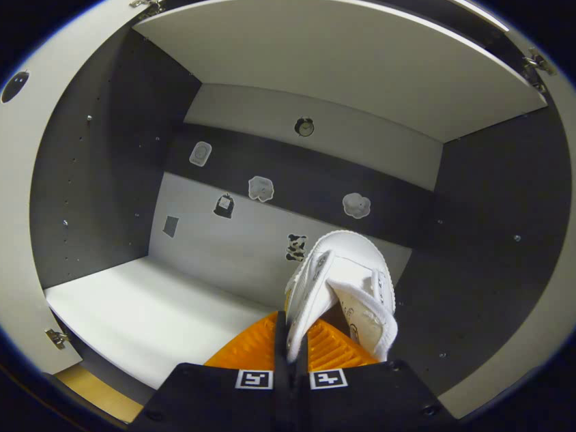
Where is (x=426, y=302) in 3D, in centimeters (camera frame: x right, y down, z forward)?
(19.0, 13.5, 23.2)

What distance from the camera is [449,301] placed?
18.6 centimetres

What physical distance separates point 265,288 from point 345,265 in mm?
279

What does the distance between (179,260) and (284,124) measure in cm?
36.1

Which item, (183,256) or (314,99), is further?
(183,256)

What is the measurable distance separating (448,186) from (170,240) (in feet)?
1.719

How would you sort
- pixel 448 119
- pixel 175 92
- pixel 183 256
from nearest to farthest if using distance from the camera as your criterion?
pixel 448 119, pixel 175 92, pixel 183 256

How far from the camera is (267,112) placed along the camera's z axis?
347 millimetres

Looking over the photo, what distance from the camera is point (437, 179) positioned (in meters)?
0.317

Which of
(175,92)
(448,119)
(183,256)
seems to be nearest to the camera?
(448,119)

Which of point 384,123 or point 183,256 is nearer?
point 384,123

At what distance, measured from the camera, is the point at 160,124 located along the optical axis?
30.5 cm

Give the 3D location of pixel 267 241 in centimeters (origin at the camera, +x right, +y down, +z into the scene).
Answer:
(-3.5, 5.1, 37.4)

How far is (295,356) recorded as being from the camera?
85 mm

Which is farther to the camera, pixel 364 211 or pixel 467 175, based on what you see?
pixel 364 211

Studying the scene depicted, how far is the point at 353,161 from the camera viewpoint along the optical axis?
34.1 centimetres

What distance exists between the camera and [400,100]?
240mm

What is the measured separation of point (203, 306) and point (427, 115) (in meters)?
0.495

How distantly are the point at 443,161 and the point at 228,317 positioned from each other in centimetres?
47.5

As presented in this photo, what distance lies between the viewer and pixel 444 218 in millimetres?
267

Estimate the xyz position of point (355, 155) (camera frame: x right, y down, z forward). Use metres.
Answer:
(0.114, -0.115, 0.339)

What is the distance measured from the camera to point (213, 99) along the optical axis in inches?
13.88

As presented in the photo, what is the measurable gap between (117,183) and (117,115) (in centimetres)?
12.3
